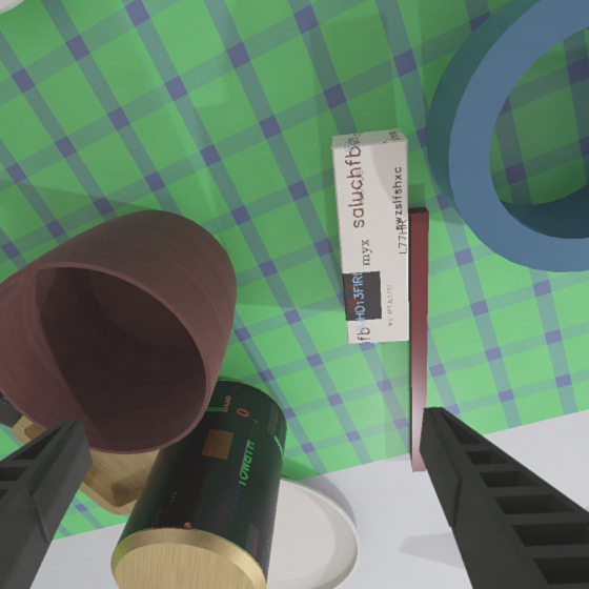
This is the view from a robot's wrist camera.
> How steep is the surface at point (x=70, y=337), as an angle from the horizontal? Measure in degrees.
86
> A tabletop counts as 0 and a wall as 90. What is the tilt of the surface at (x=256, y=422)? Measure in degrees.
90
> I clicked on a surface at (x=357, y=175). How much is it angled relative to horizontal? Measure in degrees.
0
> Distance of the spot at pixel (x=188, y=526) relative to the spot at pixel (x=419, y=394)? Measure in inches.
6
